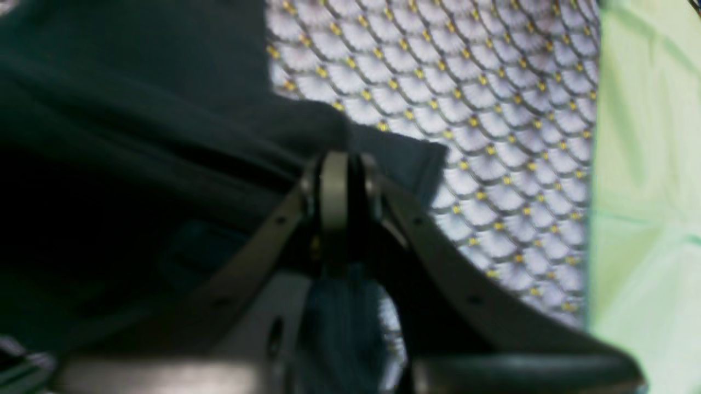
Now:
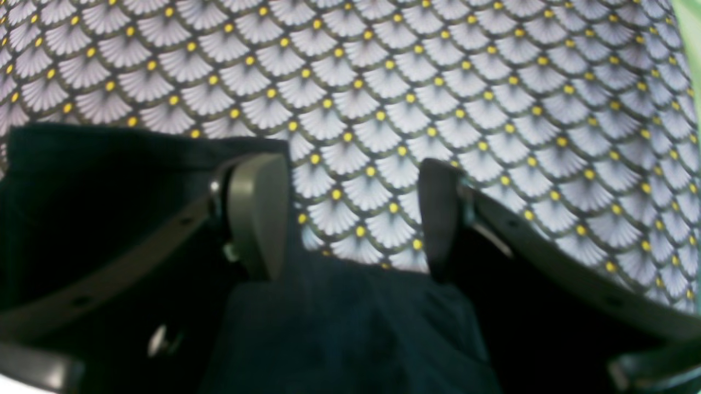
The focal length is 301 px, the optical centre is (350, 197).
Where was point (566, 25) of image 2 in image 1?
[488, 27]
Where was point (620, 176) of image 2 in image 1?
[517, 155]
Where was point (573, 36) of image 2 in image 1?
[493, 37]
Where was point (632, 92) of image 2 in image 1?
[534, 91]
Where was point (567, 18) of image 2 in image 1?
[490, 22]
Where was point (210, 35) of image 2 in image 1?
out of view
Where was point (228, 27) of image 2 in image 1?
out of view
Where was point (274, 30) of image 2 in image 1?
out of view
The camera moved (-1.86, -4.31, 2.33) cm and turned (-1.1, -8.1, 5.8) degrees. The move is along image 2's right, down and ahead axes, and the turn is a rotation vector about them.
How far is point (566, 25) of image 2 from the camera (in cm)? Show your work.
Match in image 1: (488, 27)
Lens distortion: small
With the camera's turn undone = (488, 27) rotated by (1.1, 8.1, -5.8) degrees = (525, -11)
Shift in x = 525 - 566 = -41 px
Pixels from centre = 525 - 350 = 175 px
Depth = (focal length · move right - pixels from centre · move ahead) / shift = (301 · (-1.86) - 175 · 2.33) / (-41) = (-559.86 - 407.75) / (-41) = -967.61 / (-41) = 23.6 cm
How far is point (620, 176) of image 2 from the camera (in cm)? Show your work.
Match in image 1: (517, 155)
Lens distortion: small
With the camera's turn undone = (517, 155) rotated by (1.1, 8.1, -5.8) degrees = (572, 124)
Shift in y = 124 - 176 = -52 px
Pixels from centre = 124 - 197 = -73 px
Depth = (focal length · move down - pixels from centre · move ahead) / shift = (301 · (-4.31) - (-73) · 2.33) / (-52) = (-1297.31 - (-170.09)) / (-52) = -1127.22 / (-52) = 21.7 cm
